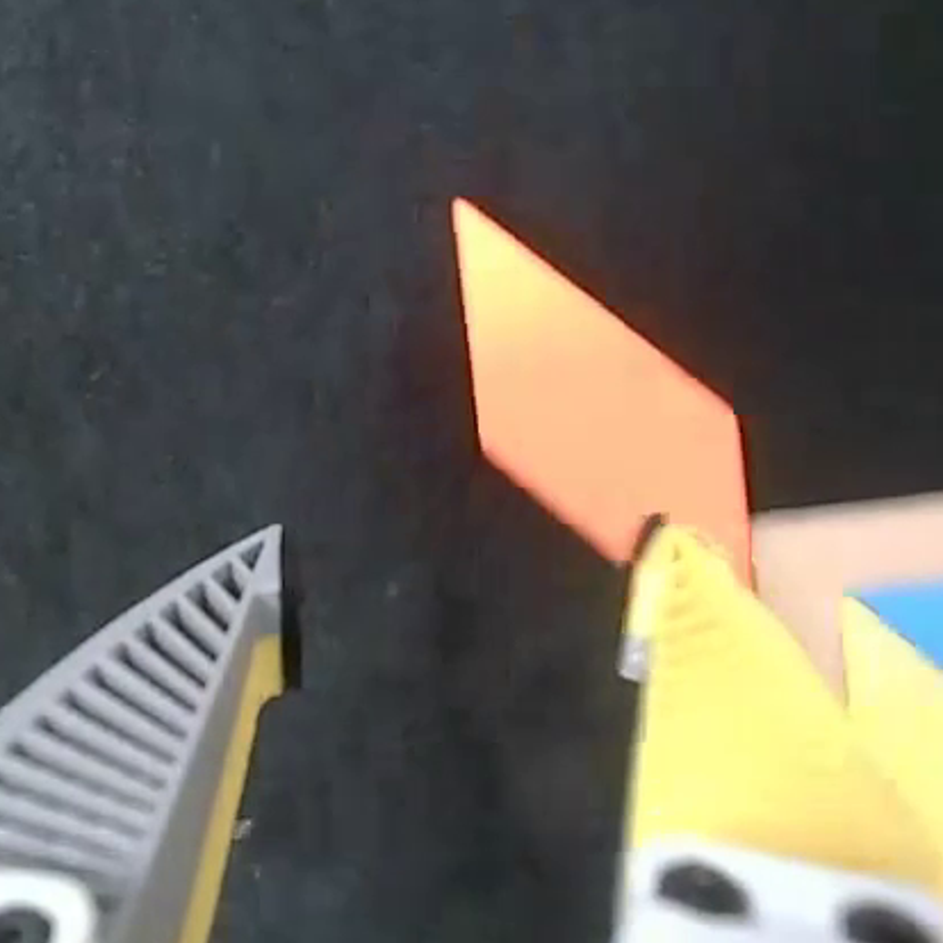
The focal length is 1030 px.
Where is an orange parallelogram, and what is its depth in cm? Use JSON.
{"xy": [588, 415], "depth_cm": 14.4}
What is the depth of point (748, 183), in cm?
14.4
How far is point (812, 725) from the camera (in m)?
0.092
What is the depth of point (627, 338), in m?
0.143
